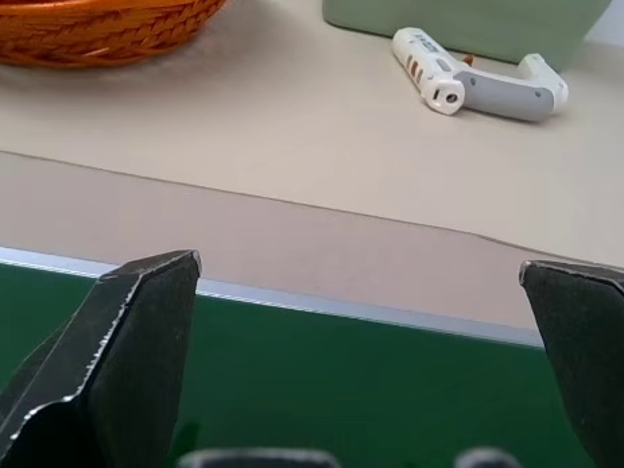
Out of pixel x=236, y=250 and pixel x=80, y=69, closest to the camera is pixel x=236, y=250.
The straight-line distance between pixel x=433, y=325 and pixel x=220, y=47 is 0.31 meters.
The distance between the lens and pixel x=183, y=205 is 0.24 meters.
distance from pixel x=325, y=306 to pixel x=15, y=107 is roughly 0.22 meters
Pixel x=220, y=47 lies at roughly 0.37 meters from the camera.
